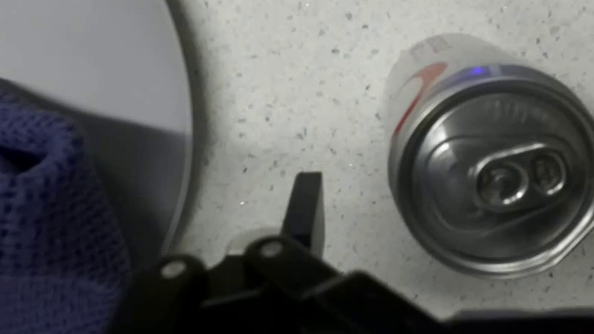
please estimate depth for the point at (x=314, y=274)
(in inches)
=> 4.1
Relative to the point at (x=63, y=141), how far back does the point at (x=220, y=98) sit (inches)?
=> 2.5
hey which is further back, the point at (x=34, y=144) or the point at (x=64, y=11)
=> point at (x=64, y=11)
